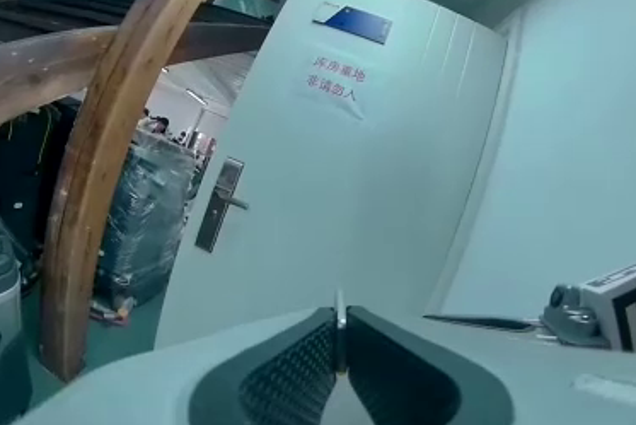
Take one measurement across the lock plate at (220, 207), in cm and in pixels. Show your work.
Actual size ≈ 32.2 cm
Edge pixels: (211, 251), (241, 162)
Size in the image = sqrt((241 - 211)^2 + (251 - 162)^2) = 94 px
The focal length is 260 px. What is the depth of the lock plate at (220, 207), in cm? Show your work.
Depth = focal length * actual size / size in the image = 260 * 32.2 / 94 = 89.1 cm
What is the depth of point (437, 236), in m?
0.81
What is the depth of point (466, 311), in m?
0.62
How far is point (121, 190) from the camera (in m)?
1.11
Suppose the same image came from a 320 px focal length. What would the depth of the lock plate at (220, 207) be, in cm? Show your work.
Depth = focal length * actual size / size in the image = 320 * 32.2 / 94 = 109.6 cm
